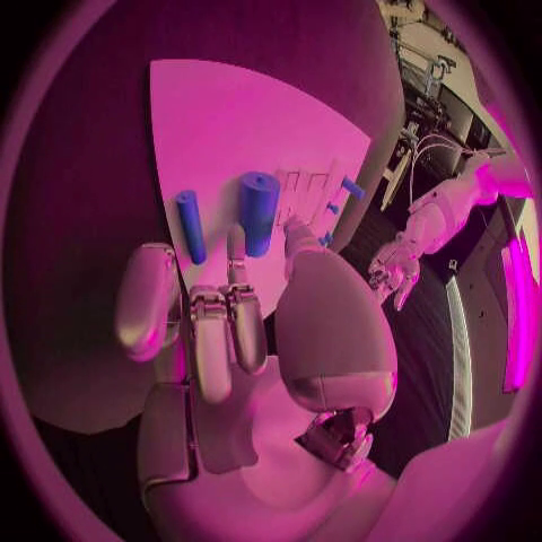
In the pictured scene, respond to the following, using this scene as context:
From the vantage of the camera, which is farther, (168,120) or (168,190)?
(168,190)

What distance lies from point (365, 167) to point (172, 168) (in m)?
0.426

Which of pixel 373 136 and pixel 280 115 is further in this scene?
pixel 373 136

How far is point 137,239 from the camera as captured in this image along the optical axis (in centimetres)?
8.8

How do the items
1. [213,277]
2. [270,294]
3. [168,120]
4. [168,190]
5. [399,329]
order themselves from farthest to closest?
[399,329] → [270,294] → [213,277] → [168,190] → [168,120]

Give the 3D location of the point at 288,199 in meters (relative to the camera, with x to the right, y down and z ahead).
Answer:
(0.024, -0.066, 0.167)

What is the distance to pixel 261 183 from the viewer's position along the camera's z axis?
115 millimetres

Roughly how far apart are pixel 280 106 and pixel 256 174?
0.183 feet

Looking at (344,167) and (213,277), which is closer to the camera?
(213,277)

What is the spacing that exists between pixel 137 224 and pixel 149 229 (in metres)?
0.011

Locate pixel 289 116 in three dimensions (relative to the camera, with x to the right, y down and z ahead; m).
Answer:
(0.021, -0.116, 0.115)

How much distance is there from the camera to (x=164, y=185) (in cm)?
8.3

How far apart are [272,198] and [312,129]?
0.100m

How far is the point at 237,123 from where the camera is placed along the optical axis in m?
0.093

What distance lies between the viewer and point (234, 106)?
0.274ft

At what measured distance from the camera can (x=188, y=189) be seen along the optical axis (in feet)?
0.320

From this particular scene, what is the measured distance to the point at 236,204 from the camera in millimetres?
138

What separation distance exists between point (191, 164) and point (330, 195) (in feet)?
0.772

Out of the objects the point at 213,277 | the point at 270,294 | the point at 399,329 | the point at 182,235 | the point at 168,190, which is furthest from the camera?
the point at 399,329

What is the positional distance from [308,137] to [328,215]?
0.550 ft

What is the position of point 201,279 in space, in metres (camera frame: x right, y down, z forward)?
(-0.072, 0.008, 0.158)

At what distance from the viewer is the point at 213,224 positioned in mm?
132

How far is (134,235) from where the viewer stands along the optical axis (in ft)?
0.279
